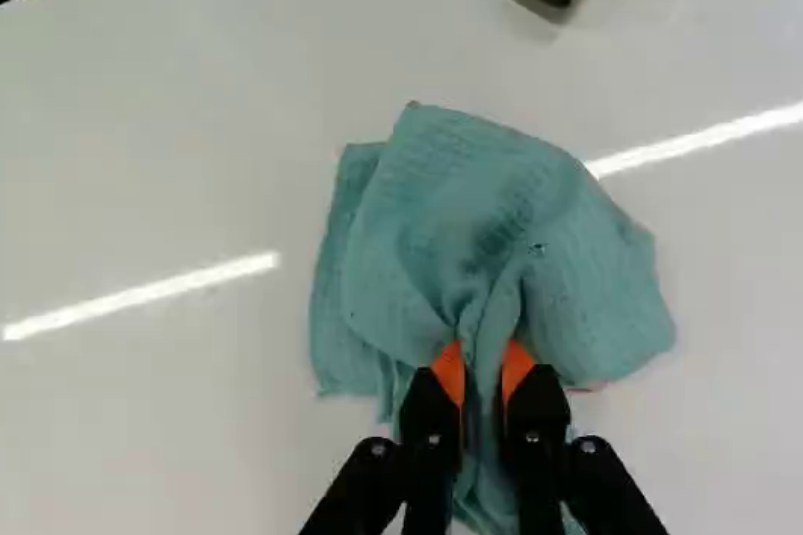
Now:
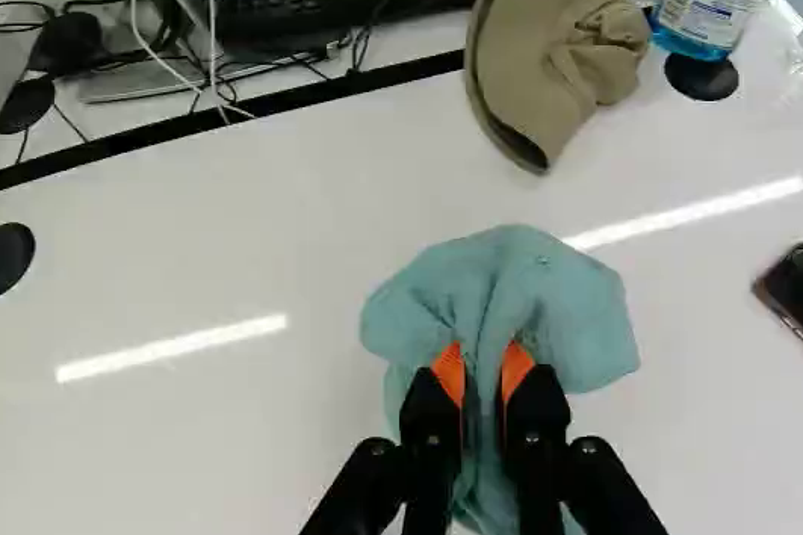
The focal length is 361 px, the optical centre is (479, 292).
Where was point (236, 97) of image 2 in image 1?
out of view
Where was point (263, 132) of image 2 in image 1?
out of view
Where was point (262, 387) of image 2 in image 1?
[151, 349]
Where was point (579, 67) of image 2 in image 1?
out of view
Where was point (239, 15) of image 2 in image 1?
out of view
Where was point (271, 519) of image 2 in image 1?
[179, 529]
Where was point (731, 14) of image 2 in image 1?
out of view
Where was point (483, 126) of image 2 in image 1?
out of view
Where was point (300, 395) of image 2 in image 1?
[206, 359]
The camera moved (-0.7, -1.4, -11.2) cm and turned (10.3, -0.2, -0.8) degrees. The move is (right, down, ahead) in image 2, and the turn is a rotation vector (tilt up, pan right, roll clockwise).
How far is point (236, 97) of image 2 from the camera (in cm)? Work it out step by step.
Same point in image 1: out of view, so can't triangulate
Estimated depth ≈ 42.4 cm
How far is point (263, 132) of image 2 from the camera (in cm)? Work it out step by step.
Same point in image 1: out of view, so can't triangulate
Estimated depth ≈ 41.2 cm
